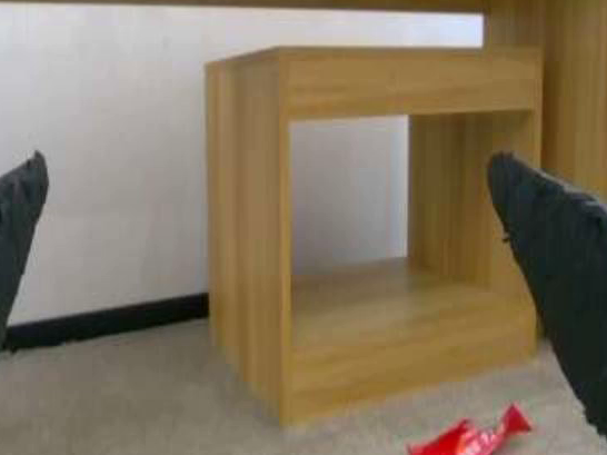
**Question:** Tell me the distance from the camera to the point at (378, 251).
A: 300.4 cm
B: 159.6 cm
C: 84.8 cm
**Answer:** B

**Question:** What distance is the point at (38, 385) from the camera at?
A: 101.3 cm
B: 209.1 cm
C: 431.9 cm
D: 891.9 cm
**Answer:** A

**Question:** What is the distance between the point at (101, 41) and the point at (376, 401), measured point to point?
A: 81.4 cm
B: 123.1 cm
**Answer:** A

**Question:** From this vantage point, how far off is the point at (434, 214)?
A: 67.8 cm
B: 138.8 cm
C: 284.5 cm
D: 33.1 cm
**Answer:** B

